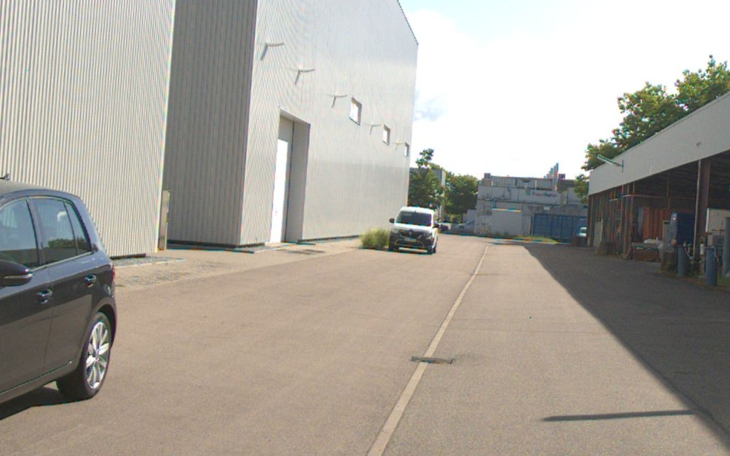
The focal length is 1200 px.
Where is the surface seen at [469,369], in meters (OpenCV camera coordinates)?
(1.11, 1.44, 12.73)

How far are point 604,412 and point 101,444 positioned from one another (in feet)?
14.0

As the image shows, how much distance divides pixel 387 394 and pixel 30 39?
1079cm

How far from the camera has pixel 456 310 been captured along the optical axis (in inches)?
837

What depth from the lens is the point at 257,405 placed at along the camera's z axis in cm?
952

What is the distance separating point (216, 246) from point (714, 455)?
93.2 feet

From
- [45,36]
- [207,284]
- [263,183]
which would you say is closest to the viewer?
[45,36]

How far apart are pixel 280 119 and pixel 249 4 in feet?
17.5

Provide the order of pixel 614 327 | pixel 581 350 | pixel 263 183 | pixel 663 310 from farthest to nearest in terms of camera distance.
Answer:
pixel 263 183
pixel 663 310
pixel 614 327
pixel 581 350

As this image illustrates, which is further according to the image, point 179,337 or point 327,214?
point 327,214

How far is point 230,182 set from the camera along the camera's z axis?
3543cm

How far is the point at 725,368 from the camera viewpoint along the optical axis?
43.0ft

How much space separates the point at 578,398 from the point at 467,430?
186 cm

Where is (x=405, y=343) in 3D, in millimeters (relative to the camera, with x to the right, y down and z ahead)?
(511, 1377, 15074)

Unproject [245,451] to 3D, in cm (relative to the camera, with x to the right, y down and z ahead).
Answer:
(-75, 135, 770)

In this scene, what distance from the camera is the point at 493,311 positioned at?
21025 mm

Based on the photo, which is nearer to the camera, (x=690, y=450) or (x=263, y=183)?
(x=690, y=450)

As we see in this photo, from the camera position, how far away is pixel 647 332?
57.0 feet

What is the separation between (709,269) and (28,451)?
29.2 m

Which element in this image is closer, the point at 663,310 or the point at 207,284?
the point at 207,284

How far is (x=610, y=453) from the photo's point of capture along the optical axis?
8.03 m

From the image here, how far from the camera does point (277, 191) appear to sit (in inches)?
1731

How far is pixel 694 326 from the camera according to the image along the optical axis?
19032 mm
